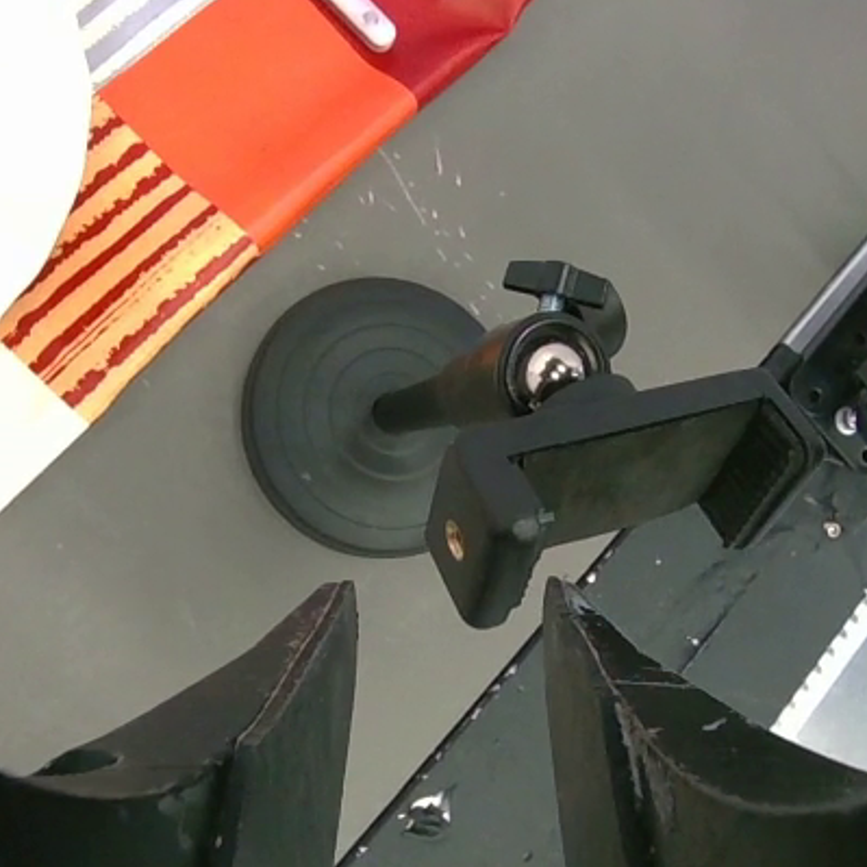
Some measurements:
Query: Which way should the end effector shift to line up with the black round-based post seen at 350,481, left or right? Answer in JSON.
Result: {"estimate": "left"}
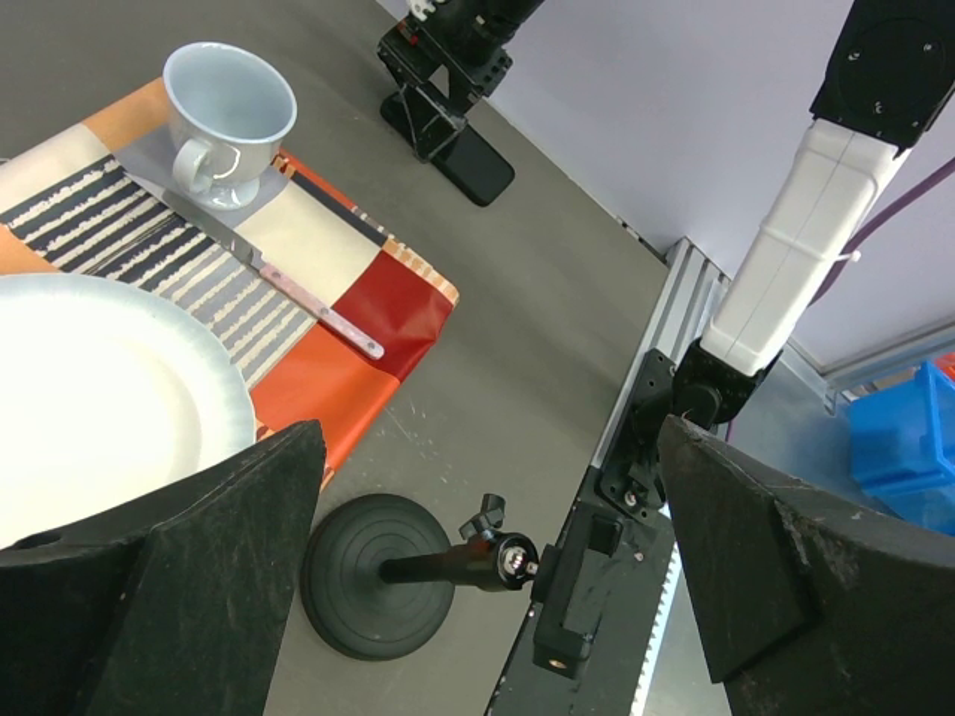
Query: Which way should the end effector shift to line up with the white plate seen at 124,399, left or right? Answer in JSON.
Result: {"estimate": "left"}
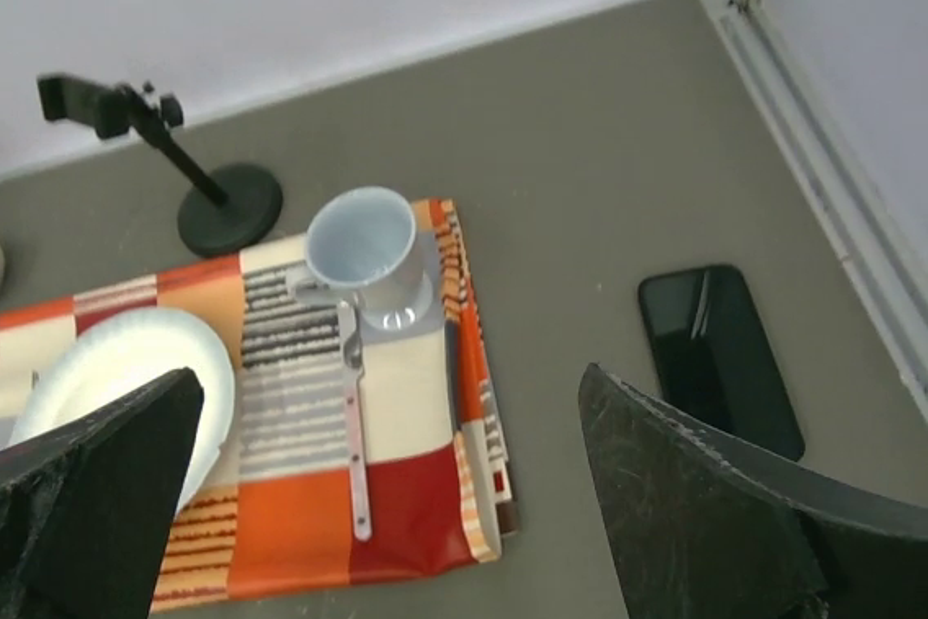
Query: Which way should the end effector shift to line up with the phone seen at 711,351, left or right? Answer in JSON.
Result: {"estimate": "right"}
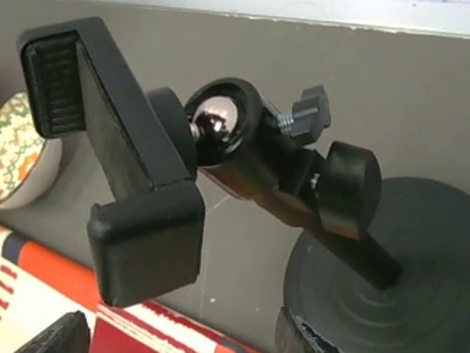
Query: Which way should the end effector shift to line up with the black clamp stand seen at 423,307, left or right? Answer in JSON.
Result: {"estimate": "right"}
